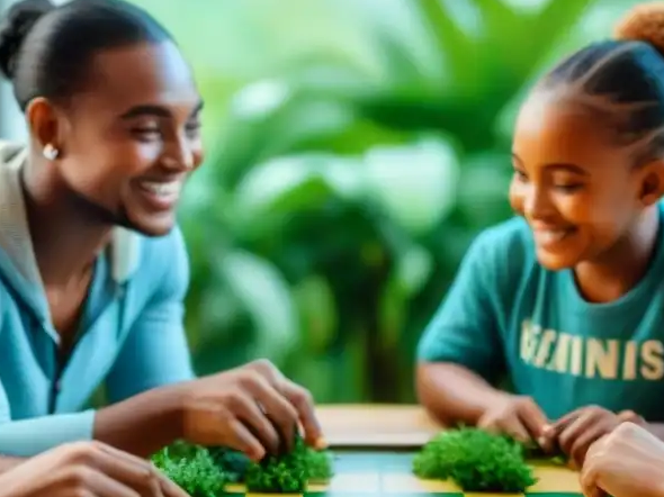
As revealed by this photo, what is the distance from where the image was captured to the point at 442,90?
129 inches

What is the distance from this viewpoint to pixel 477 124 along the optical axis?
326cm

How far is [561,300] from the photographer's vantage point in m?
2.13

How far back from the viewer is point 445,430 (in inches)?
84.3

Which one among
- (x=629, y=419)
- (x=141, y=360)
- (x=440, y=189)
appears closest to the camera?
(x=629, y=419)

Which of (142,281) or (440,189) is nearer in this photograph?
(142,281)

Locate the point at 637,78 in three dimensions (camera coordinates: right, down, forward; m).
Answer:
(0.39, -0.22, 2.00)

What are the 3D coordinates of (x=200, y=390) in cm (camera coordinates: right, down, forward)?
(-15, 17, 184)

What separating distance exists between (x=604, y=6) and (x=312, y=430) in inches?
72.0

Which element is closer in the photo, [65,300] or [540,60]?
[65,300]

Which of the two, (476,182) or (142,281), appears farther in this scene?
(476,182)

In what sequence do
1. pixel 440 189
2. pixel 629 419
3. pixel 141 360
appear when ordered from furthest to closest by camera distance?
pixel 440 189
pixel 141 360
pixel 629 419

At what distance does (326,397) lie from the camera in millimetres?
3269

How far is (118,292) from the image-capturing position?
217 cm

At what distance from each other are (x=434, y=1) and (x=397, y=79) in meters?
0.18

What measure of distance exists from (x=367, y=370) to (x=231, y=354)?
30 centimetres

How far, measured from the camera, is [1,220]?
2042 mm

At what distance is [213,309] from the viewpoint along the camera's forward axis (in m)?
3.12

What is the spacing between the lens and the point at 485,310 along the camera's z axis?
2.22 meters

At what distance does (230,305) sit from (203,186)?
324mm

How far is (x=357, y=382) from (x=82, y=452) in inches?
71.1

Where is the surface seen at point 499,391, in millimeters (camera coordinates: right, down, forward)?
(225, 193, 2095)

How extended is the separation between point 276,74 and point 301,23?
9.1 inches
